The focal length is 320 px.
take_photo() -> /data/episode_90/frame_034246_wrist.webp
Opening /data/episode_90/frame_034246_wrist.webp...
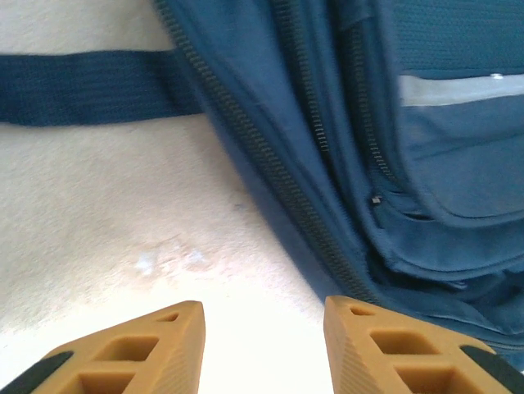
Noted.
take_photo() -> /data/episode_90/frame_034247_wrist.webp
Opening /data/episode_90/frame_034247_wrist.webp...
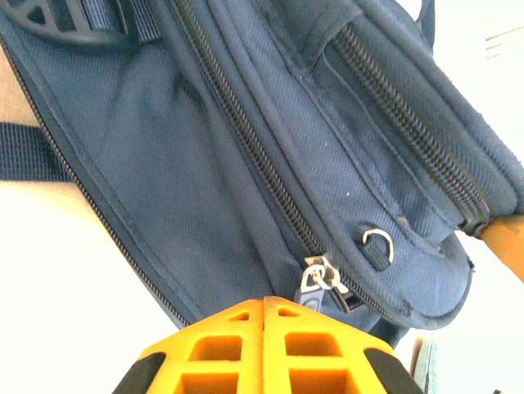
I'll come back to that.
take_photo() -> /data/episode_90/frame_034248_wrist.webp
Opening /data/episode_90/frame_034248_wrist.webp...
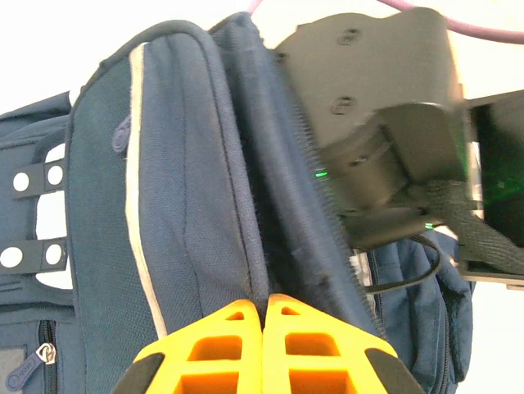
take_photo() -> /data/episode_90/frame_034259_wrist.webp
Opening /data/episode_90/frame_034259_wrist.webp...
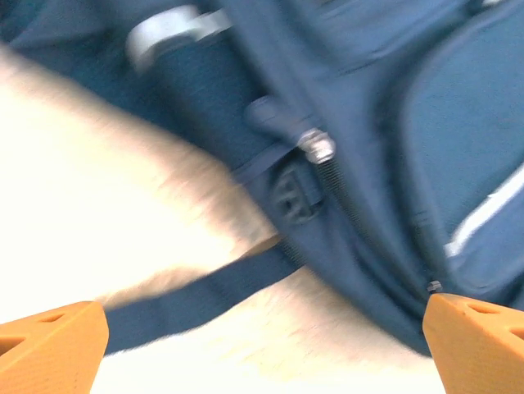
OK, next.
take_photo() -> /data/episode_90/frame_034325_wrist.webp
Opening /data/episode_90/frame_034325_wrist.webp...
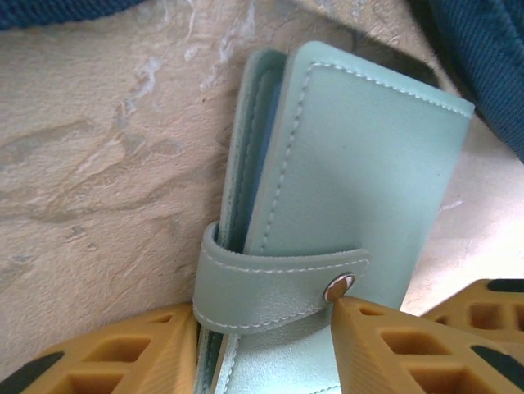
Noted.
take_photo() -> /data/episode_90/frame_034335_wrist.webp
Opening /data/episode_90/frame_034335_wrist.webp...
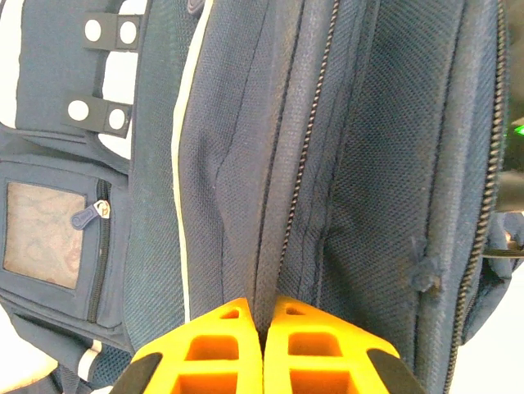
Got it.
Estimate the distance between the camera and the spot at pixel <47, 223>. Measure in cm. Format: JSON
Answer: {"result_cm": 26.6}
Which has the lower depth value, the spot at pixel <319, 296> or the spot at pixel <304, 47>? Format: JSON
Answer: {"result": "spot at pixel <304, 47>"}
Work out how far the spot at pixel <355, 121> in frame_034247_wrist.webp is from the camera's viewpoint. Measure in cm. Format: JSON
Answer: {"result_cm": 9.7}
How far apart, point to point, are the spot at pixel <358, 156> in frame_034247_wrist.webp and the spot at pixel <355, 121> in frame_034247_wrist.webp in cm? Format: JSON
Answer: {"result_cm": 1.1}
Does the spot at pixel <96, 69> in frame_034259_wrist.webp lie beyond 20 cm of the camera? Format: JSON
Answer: {"result": false}
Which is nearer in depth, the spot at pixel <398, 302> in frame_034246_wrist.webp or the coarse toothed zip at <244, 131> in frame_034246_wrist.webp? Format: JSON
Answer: {"result": "coarse toothed zip at <244, 131> in frame_034246_wrist.webp"}
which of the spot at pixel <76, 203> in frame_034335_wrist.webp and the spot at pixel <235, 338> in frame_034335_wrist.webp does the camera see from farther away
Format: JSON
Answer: {"result": "spot at pixel <76, 203> in frame_034335_wrist.webp"}
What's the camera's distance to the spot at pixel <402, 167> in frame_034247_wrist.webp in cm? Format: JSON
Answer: {"result_cm": 9.6}
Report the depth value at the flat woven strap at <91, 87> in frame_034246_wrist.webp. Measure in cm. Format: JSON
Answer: {"result_cm": 10.8}
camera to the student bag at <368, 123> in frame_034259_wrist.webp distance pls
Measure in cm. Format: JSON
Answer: {"result_cm": 16.8}
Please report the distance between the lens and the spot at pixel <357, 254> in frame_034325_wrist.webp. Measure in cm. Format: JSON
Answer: {"result_cm": 8.6}
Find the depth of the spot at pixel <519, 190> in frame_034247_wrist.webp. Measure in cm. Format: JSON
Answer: {"result_cm": 8.9}
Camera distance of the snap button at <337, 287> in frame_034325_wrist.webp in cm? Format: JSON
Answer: {"result_cm": 8.5}
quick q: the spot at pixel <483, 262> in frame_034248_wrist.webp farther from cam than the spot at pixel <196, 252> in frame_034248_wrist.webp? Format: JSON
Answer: {"result": true}
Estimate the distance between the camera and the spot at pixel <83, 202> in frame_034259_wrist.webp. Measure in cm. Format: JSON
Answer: {"result_cm": 16.3}
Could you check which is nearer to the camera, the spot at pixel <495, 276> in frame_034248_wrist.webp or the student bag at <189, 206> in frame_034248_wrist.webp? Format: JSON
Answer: {"result": "student bag at <189, 206> in frame_034248_wrist.webp"}
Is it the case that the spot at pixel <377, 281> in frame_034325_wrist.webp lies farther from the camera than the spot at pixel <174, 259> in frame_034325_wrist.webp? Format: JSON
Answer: {"result": true}
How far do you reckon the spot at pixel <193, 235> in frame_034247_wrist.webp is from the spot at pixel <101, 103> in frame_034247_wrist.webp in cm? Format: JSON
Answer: {"result_cm": 5.8}
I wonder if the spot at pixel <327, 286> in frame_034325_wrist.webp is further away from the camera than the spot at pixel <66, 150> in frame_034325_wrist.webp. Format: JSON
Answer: {"result": true}
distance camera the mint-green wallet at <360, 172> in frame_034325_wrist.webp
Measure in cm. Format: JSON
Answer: {"result_cm": 7.9}
